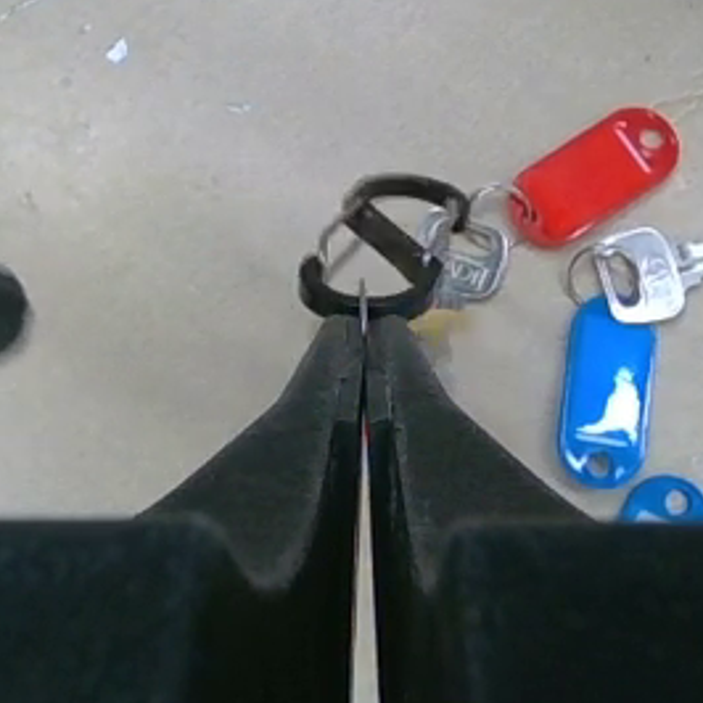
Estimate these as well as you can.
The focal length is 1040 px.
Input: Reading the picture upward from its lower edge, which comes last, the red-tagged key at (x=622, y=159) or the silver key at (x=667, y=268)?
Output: the red-tagged key
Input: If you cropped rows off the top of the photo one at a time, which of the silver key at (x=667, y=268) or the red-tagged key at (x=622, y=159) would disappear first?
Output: the red-tagged key
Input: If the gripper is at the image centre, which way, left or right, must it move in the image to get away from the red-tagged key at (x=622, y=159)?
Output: left
